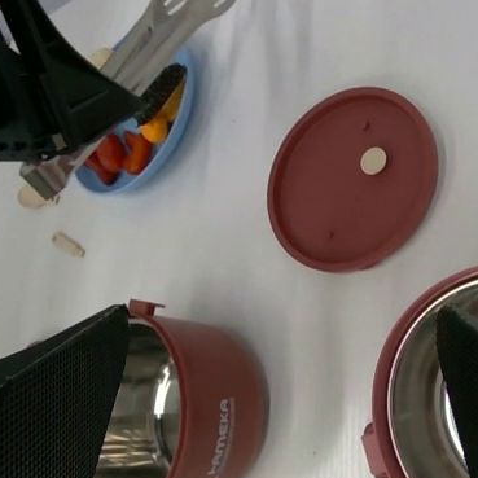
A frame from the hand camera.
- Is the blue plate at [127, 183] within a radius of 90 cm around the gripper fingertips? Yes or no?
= Yes
